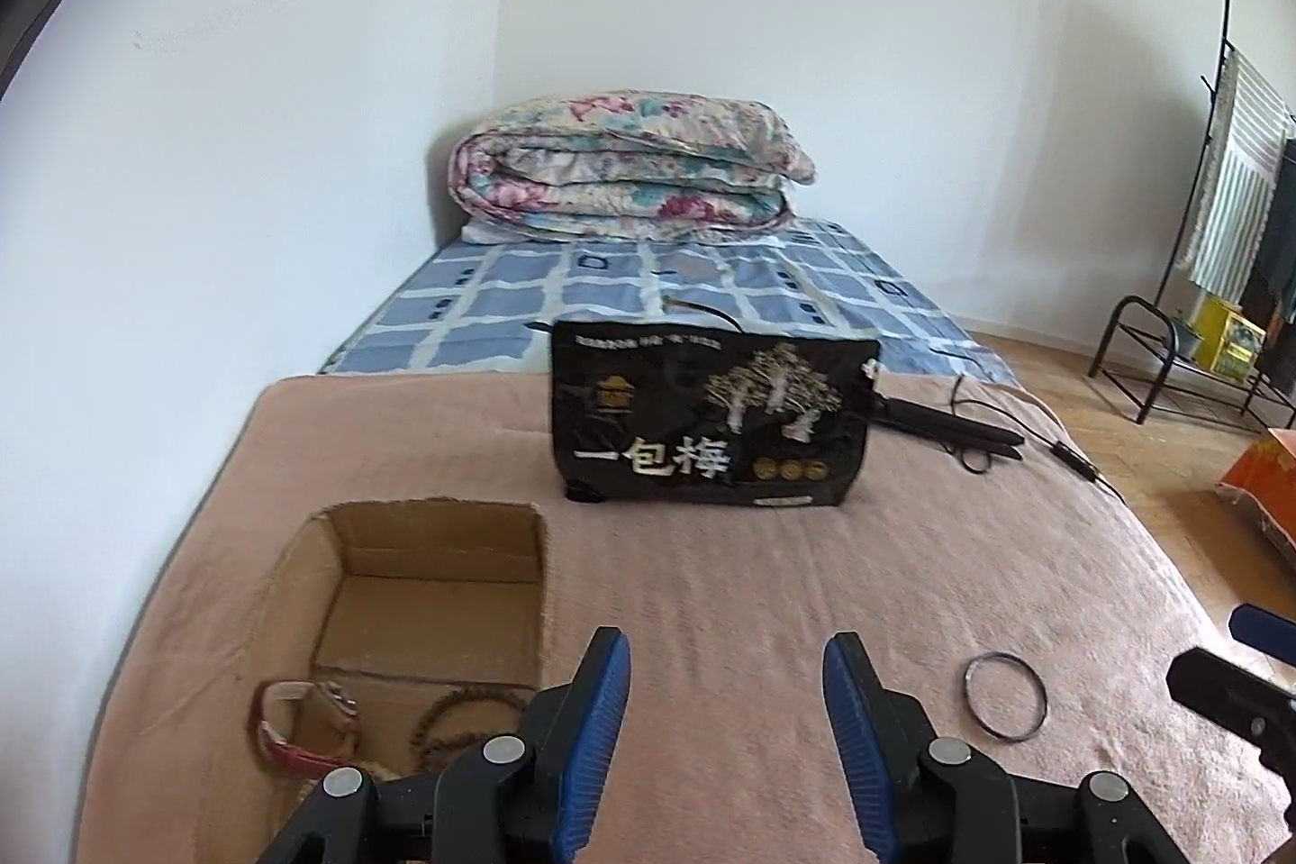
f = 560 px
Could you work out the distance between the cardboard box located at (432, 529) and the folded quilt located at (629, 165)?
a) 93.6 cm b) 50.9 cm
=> a) 93.6 cm
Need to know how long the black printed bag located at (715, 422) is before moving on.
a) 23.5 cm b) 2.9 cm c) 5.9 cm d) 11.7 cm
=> a) 23.5 cm
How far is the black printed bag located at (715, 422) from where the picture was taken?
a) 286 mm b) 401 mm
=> b) 401 mm
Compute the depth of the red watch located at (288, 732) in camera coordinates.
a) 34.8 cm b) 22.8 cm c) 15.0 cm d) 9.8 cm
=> b) 22.8 cm
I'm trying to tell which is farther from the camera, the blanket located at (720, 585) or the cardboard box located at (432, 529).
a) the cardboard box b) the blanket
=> b) the blanket
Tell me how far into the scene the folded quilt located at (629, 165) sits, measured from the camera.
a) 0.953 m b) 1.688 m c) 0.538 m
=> a) 0.953 m
